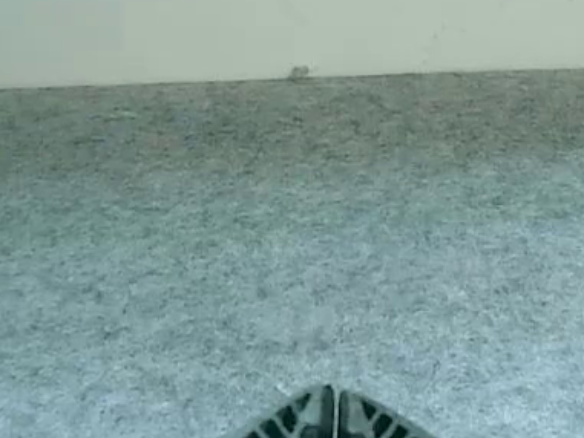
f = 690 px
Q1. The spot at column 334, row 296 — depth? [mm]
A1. 277

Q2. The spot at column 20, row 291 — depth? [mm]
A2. 296

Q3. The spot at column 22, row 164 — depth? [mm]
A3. 373

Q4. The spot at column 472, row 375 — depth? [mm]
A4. 238

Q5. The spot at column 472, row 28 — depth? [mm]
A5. 409

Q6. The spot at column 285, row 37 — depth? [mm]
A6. 418

